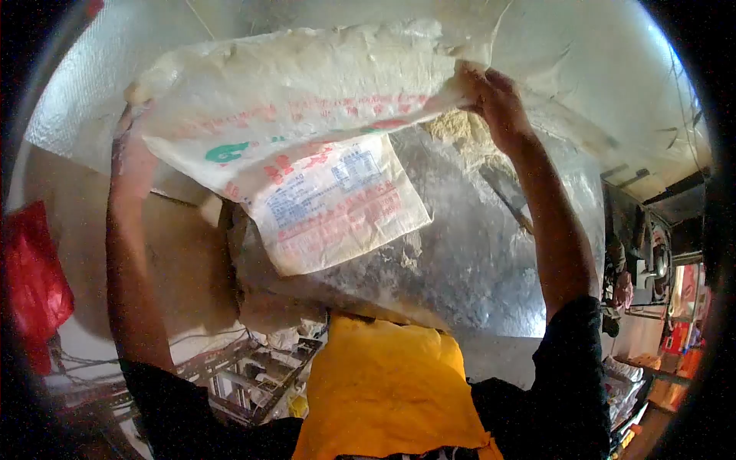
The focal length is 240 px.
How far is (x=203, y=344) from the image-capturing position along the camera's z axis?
691 mm

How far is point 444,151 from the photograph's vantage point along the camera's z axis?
686mm

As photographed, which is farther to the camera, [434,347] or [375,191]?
[375,191]

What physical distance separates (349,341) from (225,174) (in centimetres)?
42.5

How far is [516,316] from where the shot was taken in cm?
57.2

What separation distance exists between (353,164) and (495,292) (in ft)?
1.844

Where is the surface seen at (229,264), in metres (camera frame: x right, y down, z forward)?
(-0.542, 0.124, 0.849)

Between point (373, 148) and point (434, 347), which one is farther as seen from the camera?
point (373, 148)

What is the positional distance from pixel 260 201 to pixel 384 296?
16.92 inches

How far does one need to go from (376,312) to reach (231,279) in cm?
61.7

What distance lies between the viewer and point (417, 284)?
2.043 ft

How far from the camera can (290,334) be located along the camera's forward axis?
1040 millimetres

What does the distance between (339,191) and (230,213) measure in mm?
497

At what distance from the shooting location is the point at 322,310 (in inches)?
26.31

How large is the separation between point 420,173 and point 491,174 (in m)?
0.238

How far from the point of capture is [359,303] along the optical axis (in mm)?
630

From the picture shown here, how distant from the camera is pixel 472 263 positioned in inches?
24.40

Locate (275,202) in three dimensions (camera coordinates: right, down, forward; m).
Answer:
(-0.254, -0.090, 0.655)

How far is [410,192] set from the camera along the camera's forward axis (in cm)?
65.1

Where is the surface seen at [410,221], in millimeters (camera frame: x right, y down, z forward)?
(131, -34, 635)

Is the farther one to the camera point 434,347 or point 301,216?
point 301,216
